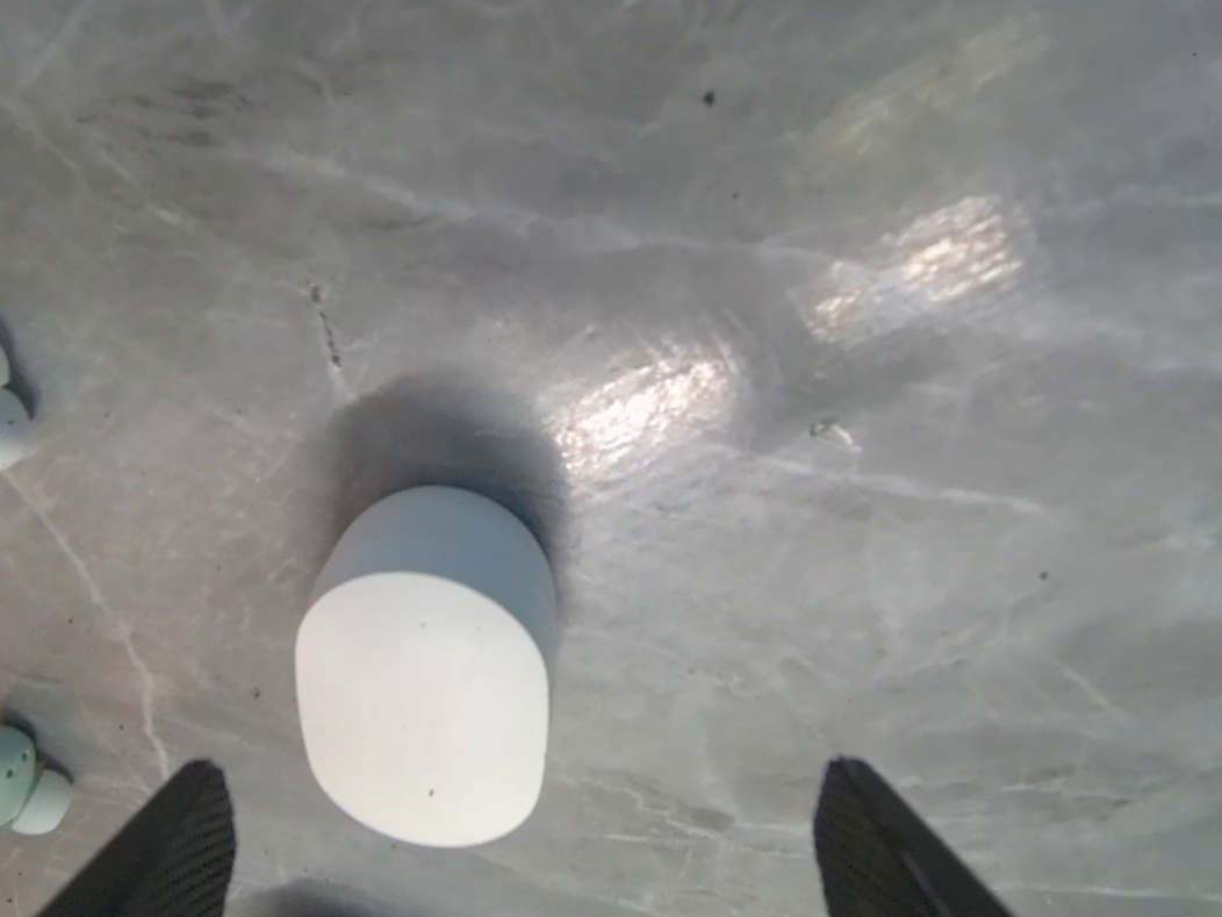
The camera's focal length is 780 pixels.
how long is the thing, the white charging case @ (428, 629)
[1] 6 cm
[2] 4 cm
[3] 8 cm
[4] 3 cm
1
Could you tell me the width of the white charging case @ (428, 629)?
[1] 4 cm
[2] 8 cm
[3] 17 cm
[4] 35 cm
1
